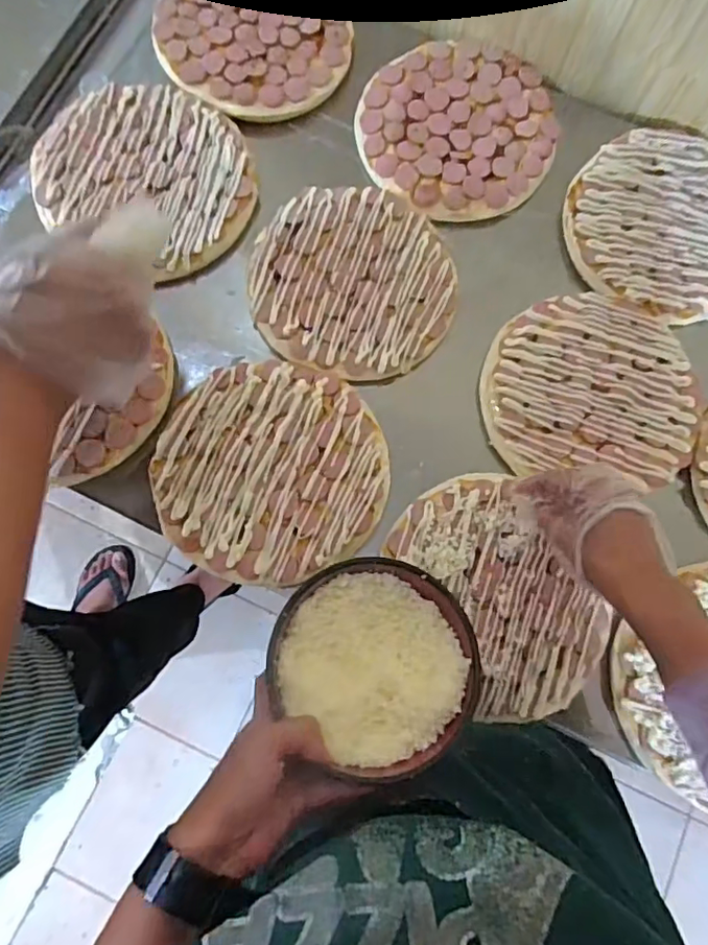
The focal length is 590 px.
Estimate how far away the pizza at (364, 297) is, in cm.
56.2
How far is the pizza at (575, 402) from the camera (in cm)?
54.9
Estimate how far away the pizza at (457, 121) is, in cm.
60.7
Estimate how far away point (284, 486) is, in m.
0.512
